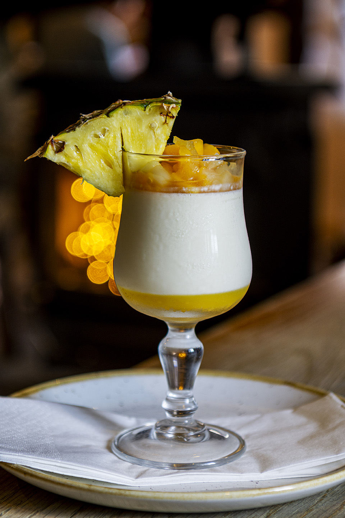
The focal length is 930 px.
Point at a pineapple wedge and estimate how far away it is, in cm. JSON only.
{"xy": [109, 140], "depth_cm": 47.5}
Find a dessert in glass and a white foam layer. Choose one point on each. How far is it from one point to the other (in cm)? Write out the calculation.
Dessert in glass: at (182, 287), depth ≈ 47.3 cm
White foam layer: at (182, 243), depth ≈ 47.6 cm
Gap across the image ≈ 2.2 cm
Depth gap = 47.6 - 47.3 = 0.3 cm
Distance = sqrt(gap across the image^2 + depth gap^2) = sqrt(2.2^2 + 0.3^2) = 2.2 cm
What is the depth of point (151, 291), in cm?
47.8
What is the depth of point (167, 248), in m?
0.48
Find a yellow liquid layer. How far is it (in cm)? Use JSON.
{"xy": [182, 304], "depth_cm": 47.6}
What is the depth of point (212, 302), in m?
0.48
